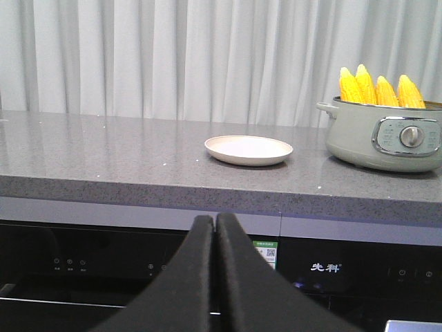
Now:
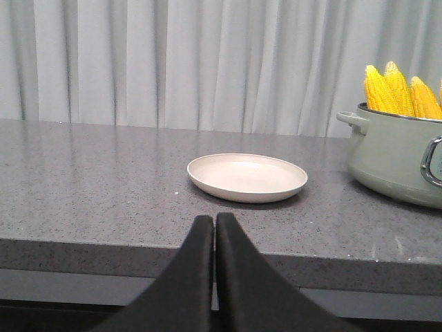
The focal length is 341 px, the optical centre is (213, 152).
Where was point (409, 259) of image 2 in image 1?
[353, 195]
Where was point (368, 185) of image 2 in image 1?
[338, 156]
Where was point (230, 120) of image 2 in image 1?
[237, 114]
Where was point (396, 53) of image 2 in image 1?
[376, 57]
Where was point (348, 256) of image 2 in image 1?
[312, 193]
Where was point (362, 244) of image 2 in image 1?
[324, 188]
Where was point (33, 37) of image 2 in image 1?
[77, 46]
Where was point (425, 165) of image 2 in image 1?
[374, 139]
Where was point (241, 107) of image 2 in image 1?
[246, 103]
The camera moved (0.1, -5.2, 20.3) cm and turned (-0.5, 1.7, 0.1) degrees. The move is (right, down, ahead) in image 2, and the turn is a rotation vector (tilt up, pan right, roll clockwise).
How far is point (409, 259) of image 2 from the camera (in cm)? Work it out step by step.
Same point in image 1: (353, 195)
Lens distortion: small
With the camera's turn undone = (353, 195) rotated by (0.5, -1.7, -0.1) degrees = (341, 191)
Parallax in x = 341 - 409 = -68 px
Pixels from centre = 341 - 213 = 128 px
Depth = (focal length × move right - pixels from centre × move ahead) / parallax = (341 × 0.1 - 128 × 20.3) / (-68) = (34.1 - 2598.4) / (-68) = -2564.3 / (-68) = 37.7 cm
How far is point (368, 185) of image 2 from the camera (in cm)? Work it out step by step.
Same point in image 1: (338, 156)
Lens distortion: small
With the camera's turn undone = (338, 156) rotated by (0.5, -1.7, -0.1) degrees = (327, 153)
Parallax in x = 327 - 368 = -41 px
Pixels from centre = 327 - 213 = 114 px
Depth = (focal length × move right - pixels from centre × move ahead) / parallax = (341 × 0.1 - 114 × 20.3) / (-41) = (34.1 - 2314.2) / (-41) = -2280.1 / (-41) = 55.6 cm
